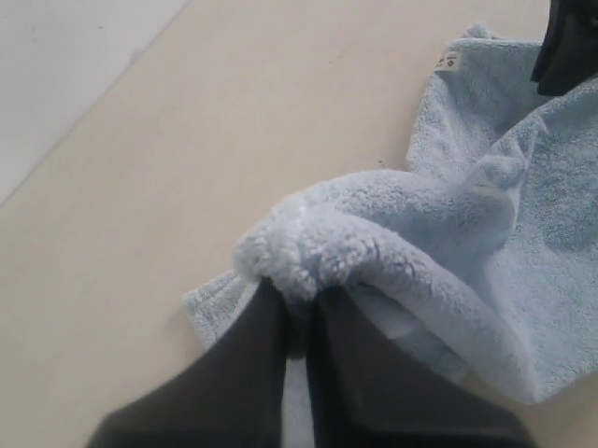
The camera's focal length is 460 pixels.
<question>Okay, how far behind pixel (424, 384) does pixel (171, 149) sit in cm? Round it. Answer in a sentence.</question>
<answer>Pixel (171, 149) sits 47 cm further back.</answer>
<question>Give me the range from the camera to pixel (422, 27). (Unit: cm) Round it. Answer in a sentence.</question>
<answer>Pixel (422, 27) sits about 53 cm away.</answer>
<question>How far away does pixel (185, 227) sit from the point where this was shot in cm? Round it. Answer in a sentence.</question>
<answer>I'd estimate 48 cm.</answer>
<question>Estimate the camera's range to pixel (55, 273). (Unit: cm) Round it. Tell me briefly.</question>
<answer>Approximately 49 cm.</answer>
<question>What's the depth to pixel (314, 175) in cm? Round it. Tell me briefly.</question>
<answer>48 cm or so.</answer>
